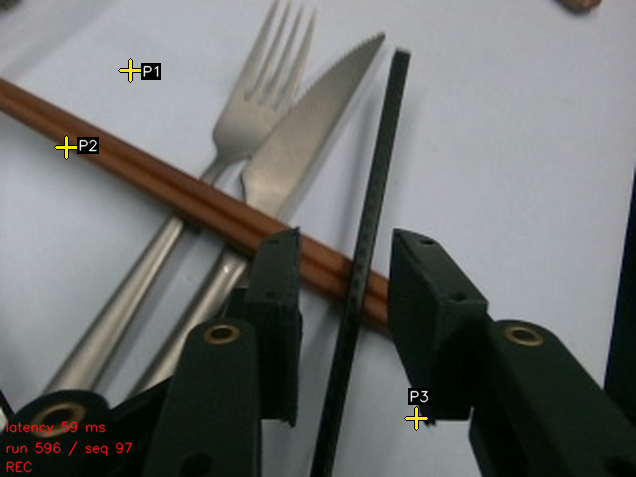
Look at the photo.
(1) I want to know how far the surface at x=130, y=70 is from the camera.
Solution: 16.9 cm.
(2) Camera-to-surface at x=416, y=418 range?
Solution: 11.7 cm.
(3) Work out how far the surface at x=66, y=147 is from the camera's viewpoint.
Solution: 13.4 cm.
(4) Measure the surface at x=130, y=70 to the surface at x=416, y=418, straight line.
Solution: 16.3 cm.
